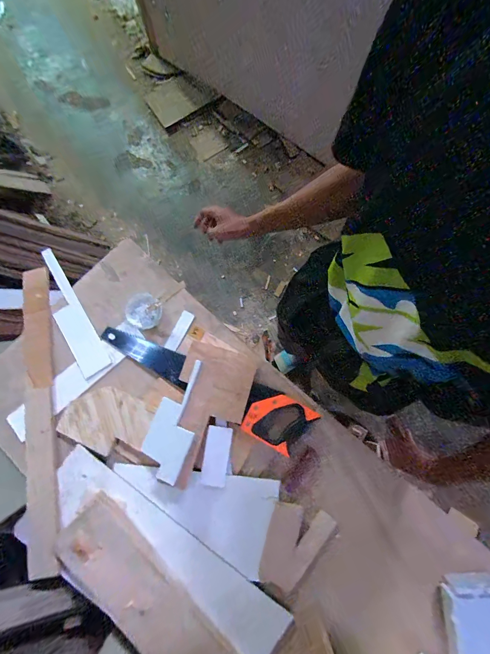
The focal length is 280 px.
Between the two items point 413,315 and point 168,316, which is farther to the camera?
point 168,316

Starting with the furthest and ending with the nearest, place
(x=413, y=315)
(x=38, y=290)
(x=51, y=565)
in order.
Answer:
(x=38, y=290)
(x=51, y=565)
(x=413, y=315)

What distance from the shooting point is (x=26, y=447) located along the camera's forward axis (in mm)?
601

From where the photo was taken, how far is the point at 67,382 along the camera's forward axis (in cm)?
64.4

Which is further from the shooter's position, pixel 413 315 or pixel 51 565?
pixel 51 565

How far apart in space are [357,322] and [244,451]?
399 millimetres

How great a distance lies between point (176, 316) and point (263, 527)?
50.2cm

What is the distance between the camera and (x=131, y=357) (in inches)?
25.87

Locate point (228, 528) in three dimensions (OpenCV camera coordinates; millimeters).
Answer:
(-36, 426, 587)

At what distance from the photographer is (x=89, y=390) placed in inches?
24.97

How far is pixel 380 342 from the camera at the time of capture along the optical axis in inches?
13.37

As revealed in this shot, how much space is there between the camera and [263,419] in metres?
0.611

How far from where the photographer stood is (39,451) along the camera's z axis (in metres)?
0.609

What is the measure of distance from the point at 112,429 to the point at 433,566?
2.516ft

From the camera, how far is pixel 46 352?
0.661m

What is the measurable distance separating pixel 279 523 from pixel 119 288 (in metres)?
0.647

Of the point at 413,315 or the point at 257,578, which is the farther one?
the point at 257,578

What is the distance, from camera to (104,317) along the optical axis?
0.689 meters

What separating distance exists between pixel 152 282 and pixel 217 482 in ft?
1.635

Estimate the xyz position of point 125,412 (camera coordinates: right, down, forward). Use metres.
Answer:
(-0.268, 0.192, 0.623)

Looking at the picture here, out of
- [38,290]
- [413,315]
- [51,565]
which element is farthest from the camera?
[38,290]

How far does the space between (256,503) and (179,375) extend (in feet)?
1.054

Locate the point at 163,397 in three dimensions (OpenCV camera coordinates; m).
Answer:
(-0.181, 0.157, 0.620)
